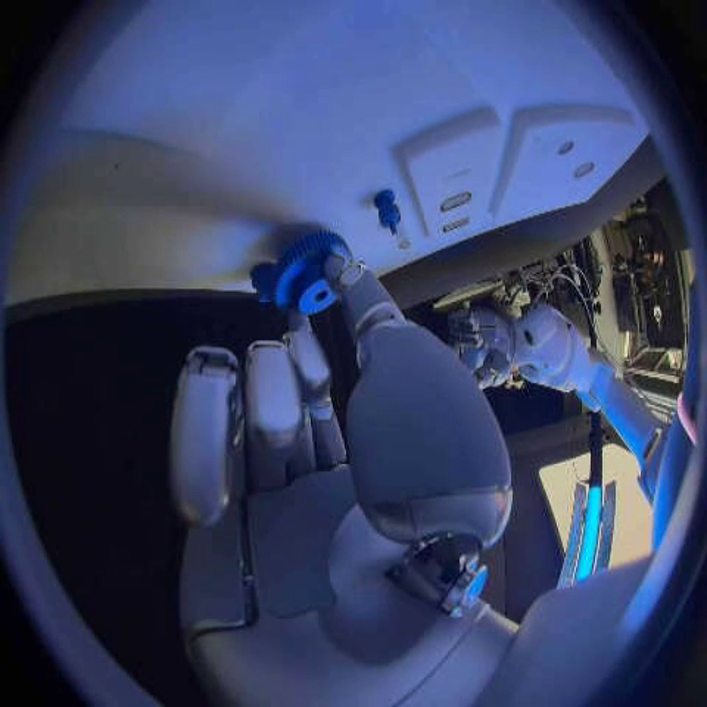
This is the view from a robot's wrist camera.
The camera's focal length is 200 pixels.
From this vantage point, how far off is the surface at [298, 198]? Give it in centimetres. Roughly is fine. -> around 9 cm
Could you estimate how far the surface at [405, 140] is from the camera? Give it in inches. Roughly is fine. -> around 3 in
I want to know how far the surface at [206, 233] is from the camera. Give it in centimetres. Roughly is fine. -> around 9 cm
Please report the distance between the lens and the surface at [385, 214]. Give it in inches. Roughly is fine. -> around 4 in
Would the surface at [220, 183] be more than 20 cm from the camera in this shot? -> no
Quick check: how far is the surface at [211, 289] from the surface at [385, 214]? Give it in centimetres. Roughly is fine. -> around 15 cm
